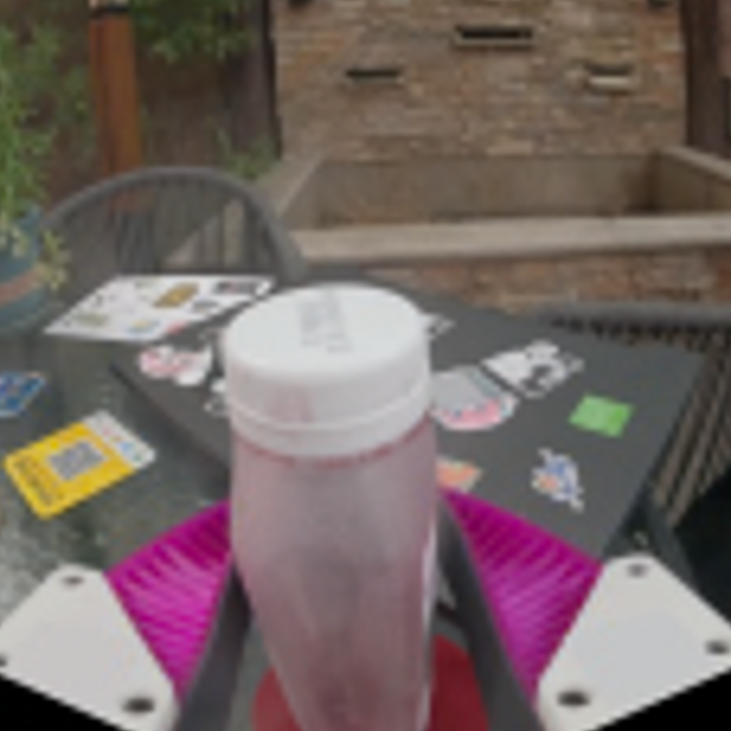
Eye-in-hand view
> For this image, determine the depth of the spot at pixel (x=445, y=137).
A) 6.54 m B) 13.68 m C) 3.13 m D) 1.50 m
C)
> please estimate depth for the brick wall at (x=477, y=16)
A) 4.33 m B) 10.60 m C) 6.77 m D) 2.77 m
D)
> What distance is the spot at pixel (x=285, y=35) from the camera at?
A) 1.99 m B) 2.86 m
B)
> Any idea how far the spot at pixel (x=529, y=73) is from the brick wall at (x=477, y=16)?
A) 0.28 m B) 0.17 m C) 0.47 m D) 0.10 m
C)
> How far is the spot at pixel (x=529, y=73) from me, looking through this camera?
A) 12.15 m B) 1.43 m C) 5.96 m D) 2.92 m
D)
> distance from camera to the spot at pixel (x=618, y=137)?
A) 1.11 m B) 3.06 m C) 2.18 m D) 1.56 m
B)
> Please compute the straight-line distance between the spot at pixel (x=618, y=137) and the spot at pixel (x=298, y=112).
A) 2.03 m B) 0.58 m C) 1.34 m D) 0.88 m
A)
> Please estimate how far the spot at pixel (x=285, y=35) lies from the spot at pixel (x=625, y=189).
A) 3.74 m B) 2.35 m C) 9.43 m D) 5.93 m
B)
